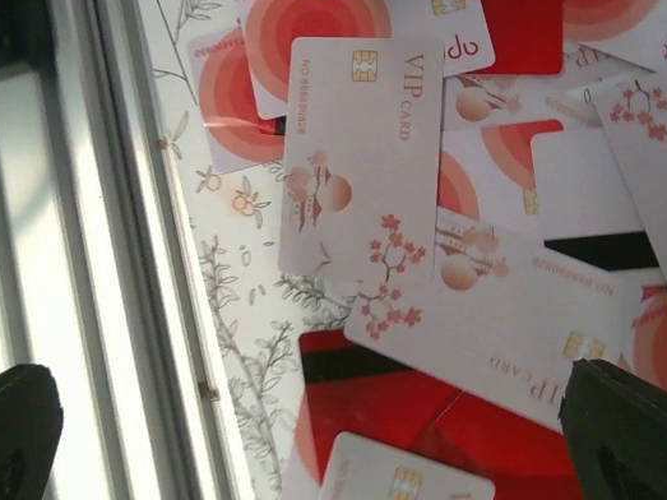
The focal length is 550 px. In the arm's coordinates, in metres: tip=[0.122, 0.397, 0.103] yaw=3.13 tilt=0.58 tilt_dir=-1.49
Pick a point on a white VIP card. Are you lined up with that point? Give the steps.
White VIP card: at (364, 114)
Spot straight below the gripper: (337, 333)
Offset right in the picture: about 0.011 m
Offset up in the picture: about 0.076 m
Picture right, in the arm's axes = (cos(yaw), sin(yaw)) = (cos(3.13), sin(3.13)) = (-1.000, 0.012)
Picture up, in the arm's axes = (-sin(yaw), cos(yaw)) = (-0.012, -1.000)
Move = offset right * picture right + offset up * picture up = 0.011 * (-1.000, 0.012) + 0.076 * (-0.012, -1.000) = (-0.012, -0.076) m
New position = tip + move = (0.122, 0.397) + (-0.012, -0.076) = (0.110, 0.321) m
Distance to move = sqrt((-0.012)^2 + (-0.076)^2) = 0.077 m
Lined up (within 0.02 m)? 0.077 >= 0.02, so no
